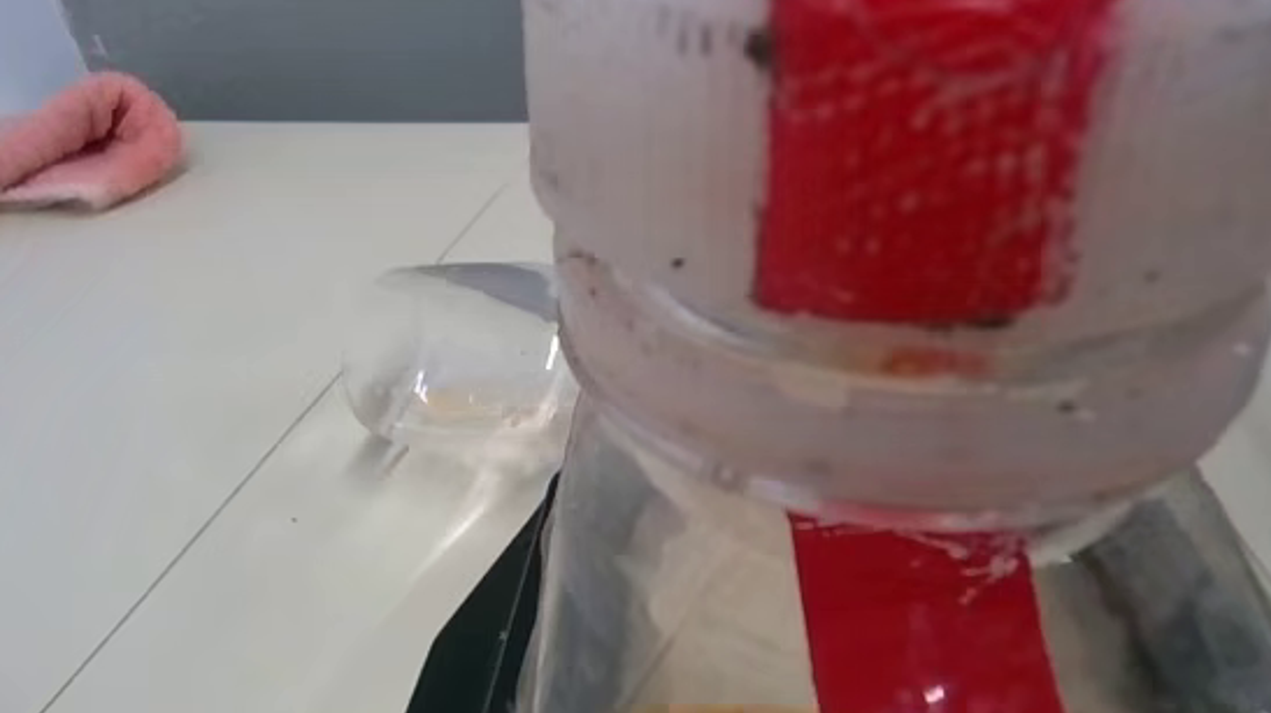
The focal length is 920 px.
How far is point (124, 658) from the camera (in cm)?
25.0
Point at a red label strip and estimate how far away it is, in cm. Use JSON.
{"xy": [879, 182], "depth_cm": 5.9}
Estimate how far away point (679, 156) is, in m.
0.063
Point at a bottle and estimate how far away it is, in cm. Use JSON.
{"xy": [932, 147], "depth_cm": 5.8}
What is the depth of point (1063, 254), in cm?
6.3
